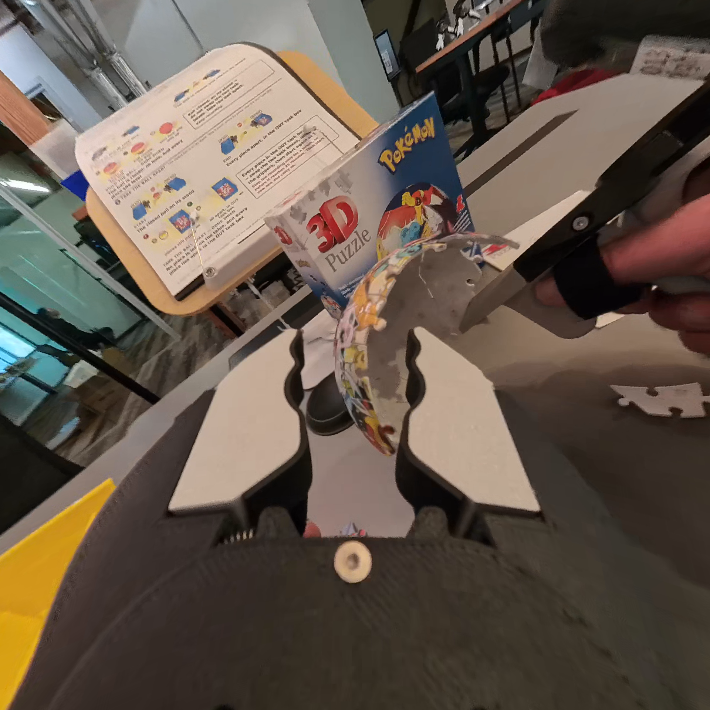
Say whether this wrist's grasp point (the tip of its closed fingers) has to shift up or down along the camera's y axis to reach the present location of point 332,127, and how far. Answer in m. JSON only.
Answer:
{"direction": "up", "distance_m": 0.265}

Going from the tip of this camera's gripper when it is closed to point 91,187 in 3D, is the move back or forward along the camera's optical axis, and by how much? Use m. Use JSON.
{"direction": "forward", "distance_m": 0.226}

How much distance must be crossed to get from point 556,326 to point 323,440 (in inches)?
9.17

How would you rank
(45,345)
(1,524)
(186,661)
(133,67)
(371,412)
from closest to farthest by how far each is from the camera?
(186,661), (371,412), (1,524), (133,67), (45,345)

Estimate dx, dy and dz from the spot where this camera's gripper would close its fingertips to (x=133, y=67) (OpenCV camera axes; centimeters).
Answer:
(-235.0, -303.4, 301.5)

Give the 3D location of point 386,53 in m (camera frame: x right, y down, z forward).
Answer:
(0.265, -2.493, 2.466)

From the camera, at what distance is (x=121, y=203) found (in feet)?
1.180

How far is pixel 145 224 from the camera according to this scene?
35.3 centimetres

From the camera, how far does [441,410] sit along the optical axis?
84mm

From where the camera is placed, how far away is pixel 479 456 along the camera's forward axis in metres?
0.071

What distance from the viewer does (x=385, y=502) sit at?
0.234m

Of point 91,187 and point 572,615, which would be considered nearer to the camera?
point 572,615

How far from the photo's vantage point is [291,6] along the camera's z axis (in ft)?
11.394

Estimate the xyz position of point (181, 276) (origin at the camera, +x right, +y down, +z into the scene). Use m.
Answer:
(-0.195, -0.089, 0.336)

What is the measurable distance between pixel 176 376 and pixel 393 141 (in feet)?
10.537

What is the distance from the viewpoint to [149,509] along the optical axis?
0.060 m

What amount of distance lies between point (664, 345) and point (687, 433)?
69 mm

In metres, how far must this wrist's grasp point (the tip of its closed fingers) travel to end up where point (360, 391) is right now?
0.028

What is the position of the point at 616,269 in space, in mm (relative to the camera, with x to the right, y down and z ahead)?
(124, -41, 141)

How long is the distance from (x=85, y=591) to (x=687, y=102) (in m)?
0.235

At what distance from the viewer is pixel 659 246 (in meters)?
0.128

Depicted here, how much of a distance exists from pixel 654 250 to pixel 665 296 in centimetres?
4.6

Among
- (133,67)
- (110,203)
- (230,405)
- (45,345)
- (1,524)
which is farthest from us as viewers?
(45,345)

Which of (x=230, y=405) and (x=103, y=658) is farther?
(x=230, y=405)

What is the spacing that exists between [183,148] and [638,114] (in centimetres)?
64.7

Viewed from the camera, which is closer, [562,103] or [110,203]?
[110,203]

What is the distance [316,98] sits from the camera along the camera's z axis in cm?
37.1
